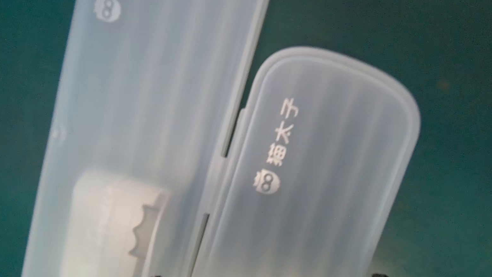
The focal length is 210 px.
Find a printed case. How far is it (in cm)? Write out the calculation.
Pixel: (313, 199)
Edge pixels: (51, 125), (396, 191)
Apparent size = sqrt((396 - 51)^2 + (191 - 125)^2) = 351 px
True size: about 16.9 cm
Distance = focal length * true size / apparent size = 210 * 16.9 / 351 = 10.1 cm
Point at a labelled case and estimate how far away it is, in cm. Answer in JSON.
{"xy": [151, 117], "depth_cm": 10.0}
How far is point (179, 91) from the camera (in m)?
0.098
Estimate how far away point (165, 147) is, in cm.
10.0
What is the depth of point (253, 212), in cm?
10.2
